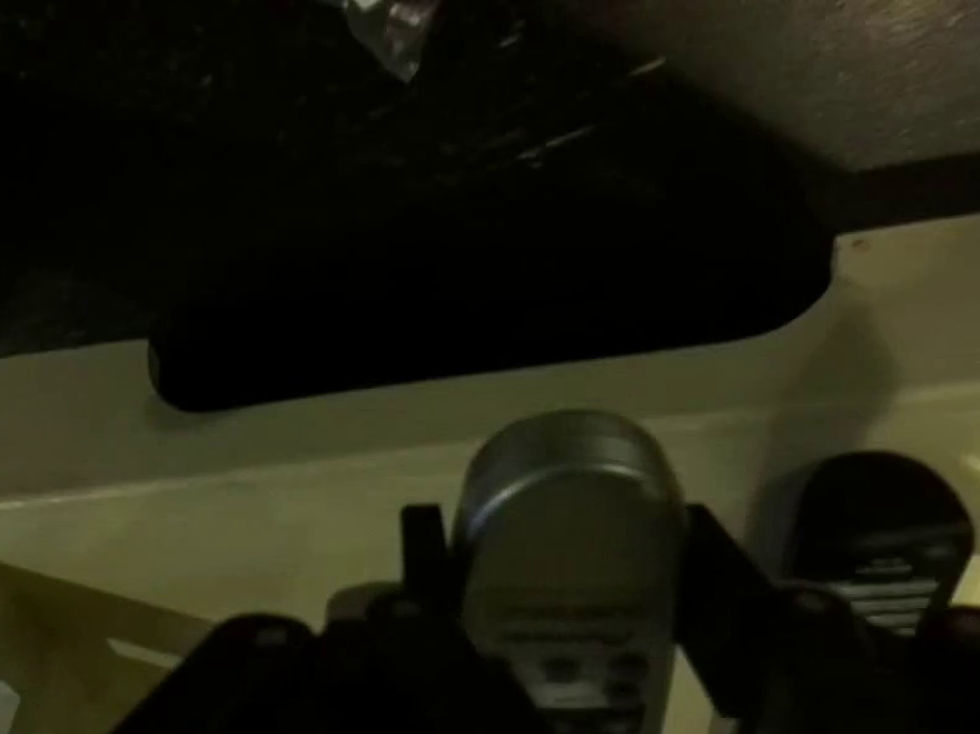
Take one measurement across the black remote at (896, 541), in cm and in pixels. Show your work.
Real size: about 5.2 cm
Edge pixels: (801, 494), (961, 574)
Size in the image = sqrt((961 - 801)^2 + (574 - 494)^2) = 179 px
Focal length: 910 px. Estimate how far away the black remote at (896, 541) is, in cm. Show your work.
Distance = focal length * real size / size in the image = 910 * 5.2 / 179 = 26.4 cm
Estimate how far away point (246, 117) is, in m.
0.305
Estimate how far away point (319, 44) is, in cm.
28.7
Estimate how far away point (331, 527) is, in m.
0.313
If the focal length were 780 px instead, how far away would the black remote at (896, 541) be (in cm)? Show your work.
Distance = focal length * real size / size in the image = 780 * 5.2 / 179 = 22.7 cm
